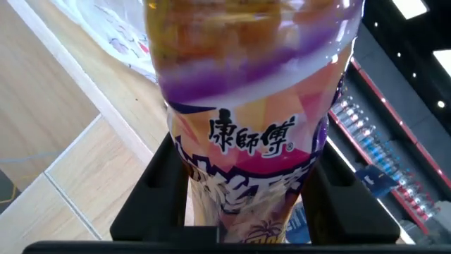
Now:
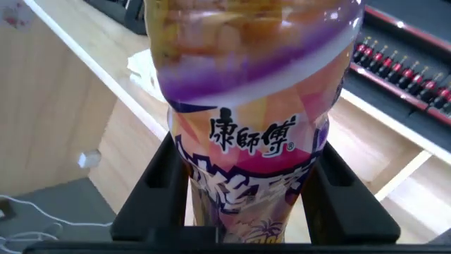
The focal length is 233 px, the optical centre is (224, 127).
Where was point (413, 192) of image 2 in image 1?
hidden
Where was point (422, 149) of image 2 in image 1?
hidden
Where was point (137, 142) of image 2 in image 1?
[33, 73]
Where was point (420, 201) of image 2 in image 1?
hidden
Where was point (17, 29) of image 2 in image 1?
out of view
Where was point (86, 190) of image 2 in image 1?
out of view
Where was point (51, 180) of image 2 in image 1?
out of view
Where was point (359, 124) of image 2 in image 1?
hidden
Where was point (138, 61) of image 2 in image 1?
out of view
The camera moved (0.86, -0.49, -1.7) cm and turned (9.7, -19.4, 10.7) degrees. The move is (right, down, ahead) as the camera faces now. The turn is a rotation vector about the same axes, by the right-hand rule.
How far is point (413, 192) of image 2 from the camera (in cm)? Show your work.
Same point in image 1: hidden, so can't triangulate
Estimated depth ≈ 57.0 cm
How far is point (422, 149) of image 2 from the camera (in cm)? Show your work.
Same point in image 1: hidden, so can't triangulate
Estimated depth ≈ 51.4 cm
